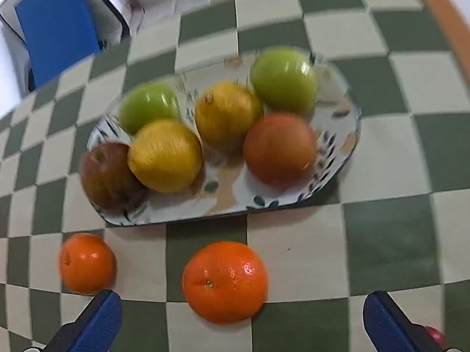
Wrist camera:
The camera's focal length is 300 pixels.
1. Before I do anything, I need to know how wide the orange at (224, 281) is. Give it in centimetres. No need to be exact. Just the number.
6
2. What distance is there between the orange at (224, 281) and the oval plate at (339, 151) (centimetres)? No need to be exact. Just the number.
13
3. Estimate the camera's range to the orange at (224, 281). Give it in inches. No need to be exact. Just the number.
8
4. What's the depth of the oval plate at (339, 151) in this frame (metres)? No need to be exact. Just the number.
0.22
